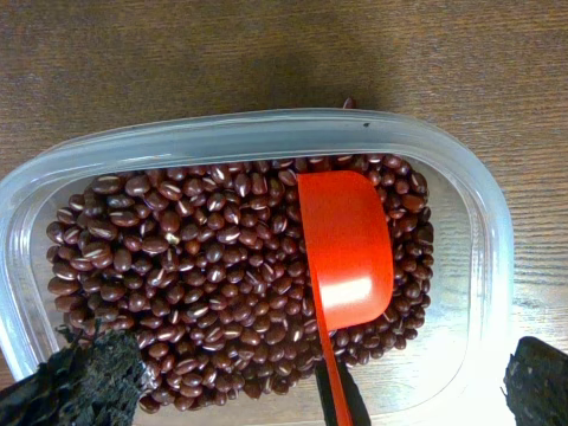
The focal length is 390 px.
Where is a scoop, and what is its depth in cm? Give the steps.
Position in the image: (346, 230)
Endpoints: (315, 301), (392, 289)
Size in the image = sqrt((392 - 315)^2 + (301 - 289)^2) = 78 px
Actual size ≈ 2.8 cm
Depth = focal length * actual size / size in the image = 390 * 2.8 / 78 = 14.0 cm
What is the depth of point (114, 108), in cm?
17.2
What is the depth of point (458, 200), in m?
0.117
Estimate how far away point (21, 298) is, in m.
0.121
